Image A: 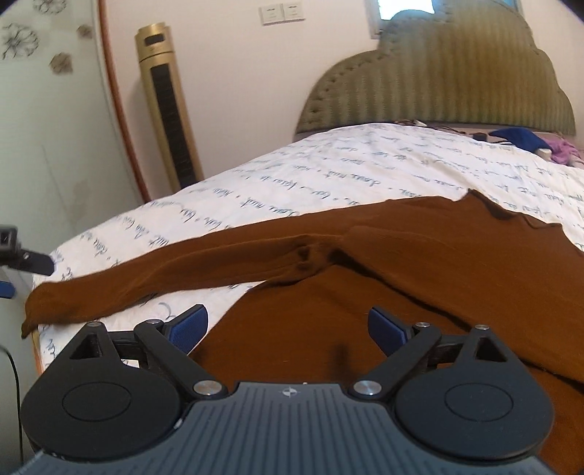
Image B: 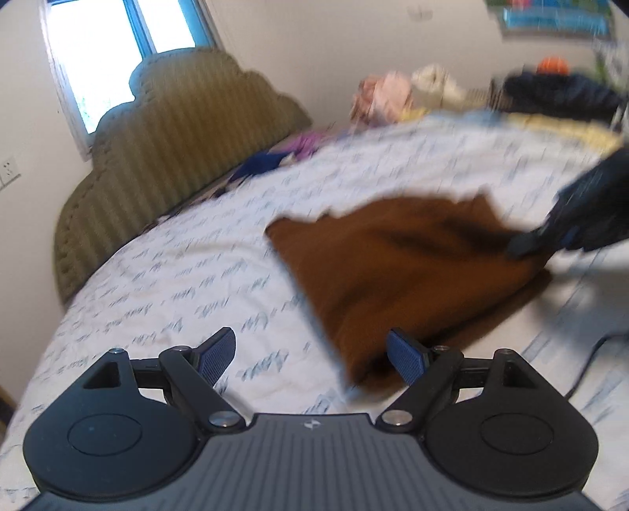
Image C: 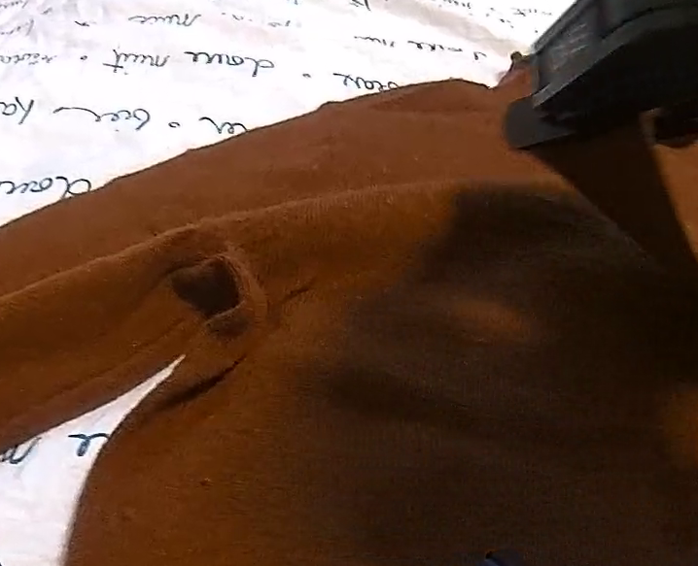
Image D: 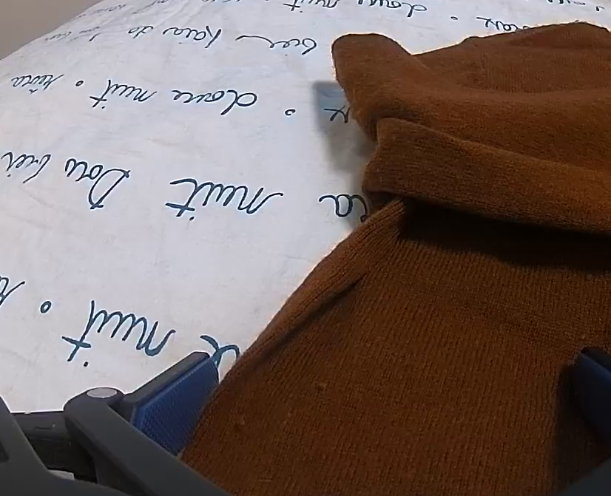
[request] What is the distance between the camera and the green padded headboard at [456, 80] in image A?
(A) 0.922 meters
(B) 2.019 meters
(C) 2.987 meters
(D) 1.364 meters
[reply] (A)
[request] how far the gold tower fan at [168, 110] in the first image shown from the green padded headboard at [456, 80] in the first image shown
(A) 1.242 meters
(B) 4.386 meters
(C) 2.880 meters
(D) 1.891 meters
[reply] (A)
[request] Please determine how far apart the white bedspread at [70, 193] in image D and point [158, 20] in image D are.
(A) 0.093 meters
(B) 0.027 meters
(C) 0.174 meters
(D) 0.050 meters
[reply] (C)
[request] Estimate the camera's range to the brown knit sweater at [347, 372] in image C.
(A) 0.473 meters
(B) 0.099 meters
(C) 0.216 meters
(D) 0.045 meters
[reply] (C)
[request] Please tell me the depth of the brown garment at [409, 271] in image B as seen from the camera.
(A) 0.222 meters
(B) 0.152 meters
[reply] (A)
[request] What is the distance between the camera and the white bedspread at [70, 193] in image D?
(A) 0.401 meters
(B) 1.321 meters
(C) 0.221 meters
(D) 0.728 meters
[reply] (C)
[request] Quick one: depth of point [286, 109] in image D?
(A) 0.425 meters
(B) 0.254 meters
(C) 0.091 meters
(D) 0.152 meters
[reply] (B)
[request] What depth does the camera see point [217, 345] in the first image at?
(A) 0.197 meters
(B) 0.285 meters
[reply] (A)
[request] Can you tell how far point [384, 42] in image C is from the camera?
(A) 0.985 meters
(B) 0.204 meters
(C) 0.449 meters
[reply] (C)
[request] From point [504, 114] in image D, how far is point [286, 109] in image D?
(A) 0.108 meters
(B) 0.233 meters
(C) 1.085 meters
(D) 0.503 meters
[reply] (A)
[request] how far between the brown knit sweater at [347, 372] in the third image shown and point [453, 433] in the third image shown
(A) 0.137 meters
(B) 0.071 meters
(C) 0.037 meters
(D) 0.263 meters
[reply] (C)
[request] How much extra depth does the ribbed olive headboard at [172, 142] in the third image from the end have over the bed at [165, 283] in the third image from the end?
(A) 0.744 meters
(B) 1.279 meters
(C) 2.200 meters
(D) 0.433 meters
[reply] (A)
